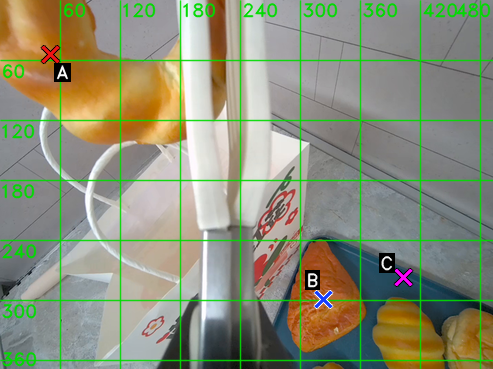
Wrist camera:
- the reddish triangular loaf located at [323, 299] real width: 10.1 centimetres
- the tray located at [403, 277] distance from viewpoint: 34.0 centimetres
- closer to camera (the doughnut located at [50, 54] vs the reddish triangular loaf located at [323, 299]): the doughnut
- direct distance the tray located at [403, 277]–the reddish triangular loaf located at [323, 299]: 13.1 centimetres
